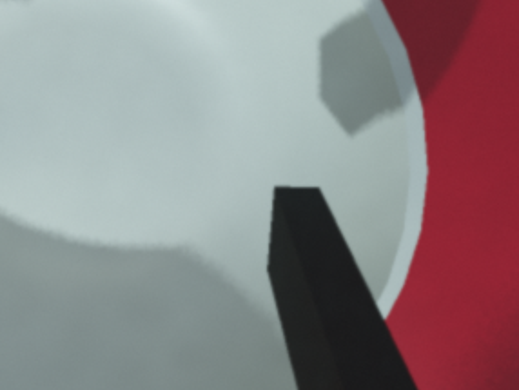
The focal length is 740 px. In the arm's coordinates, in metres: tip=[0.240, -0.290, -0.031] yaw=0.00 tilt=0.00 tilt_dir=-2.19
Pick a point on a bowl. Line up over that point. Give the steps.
Bowl: at (57, 129)
Spot straight below the gripper: (112, 154)
Offset right in the image ≈ -0.012 m
Offset up in the image ≈ 0.005 m
Image right, in the arm's axes = (cos(yaw), sin(yaw)) = (cos(0.00), sin(0.00)) = (1.000, 0.000)
Image up, in the arm's axes = (-sin(yaw), cos(yaw)) = (0.000, 1.000)
Move = offset right * image right + offset up * image up = -0.012 * (1.000, 0.000) + 0.005 * (0.000, 1.000) = (-0.012, 0.005) m
New position = tip + move = (0.240, -0.290) + (-0.012, 0.005) = (0.228, -0.285) m
Distance to move = sqrt((-0.012)^2 + 0.005^2) = 0.013 m
Lined up to begin with (within 0.02 m)? 0.013 < 0.02, so yes
